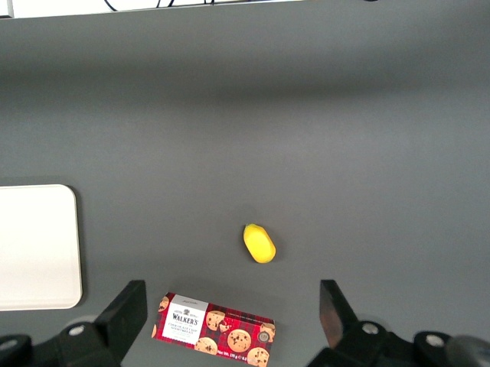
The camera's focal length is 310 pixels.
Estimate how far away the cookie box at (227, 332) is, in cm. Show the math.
Actual span ≈ 21.4 cm
Endpoints: (157, 314), (271, 344)
Span in the image = √((271 - 157)² + (344 - 314)²) = 118 px
Distance = focal length × actual span / span in the image = 310 × 21.4 / 118 = 56.2 cm
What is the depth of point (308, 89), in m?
0.58
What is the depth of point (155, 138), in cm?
59.9
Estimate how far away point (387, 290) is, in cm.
59.3
